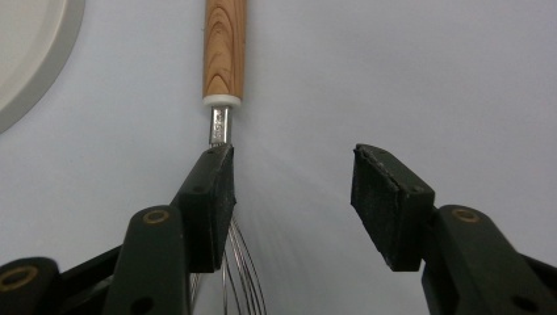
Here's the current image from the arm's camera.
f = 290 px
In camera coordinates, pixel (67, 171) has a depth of 15.8 cm.
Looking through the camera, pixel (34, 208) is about 15.6 cm away.
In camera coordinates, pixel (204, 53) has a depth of 14.7 cm.
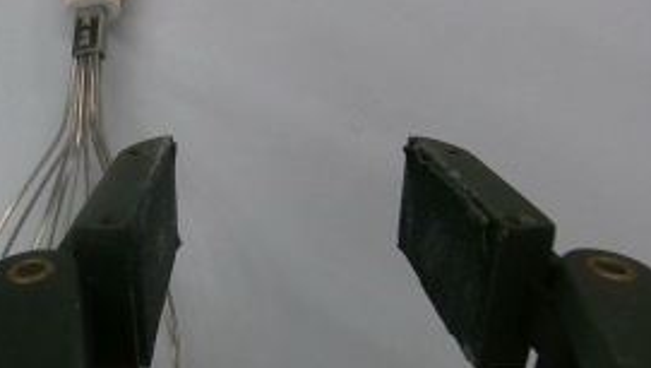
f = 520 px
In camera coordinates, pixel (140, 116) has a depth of 17.1 cm.
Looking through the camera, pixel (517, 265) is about 7.7 cm away.
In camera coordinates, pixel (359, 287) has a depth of 16.1 cm.
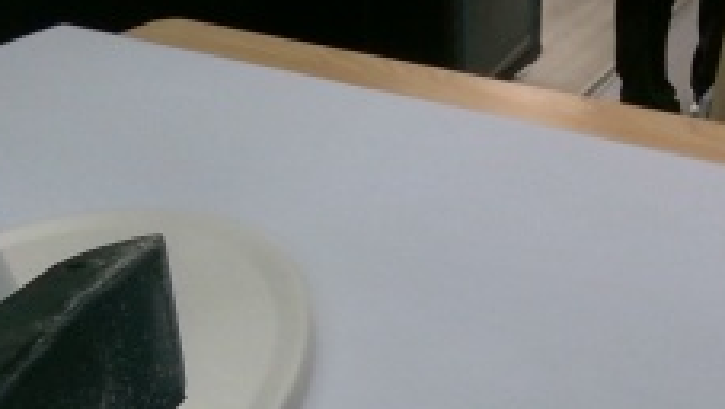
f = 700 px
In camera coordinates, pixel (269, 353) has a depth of 26.6 cm.
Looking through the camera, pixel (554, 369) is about 25.1 cm away.
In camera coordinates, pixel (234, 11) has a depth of 164.2 cm.
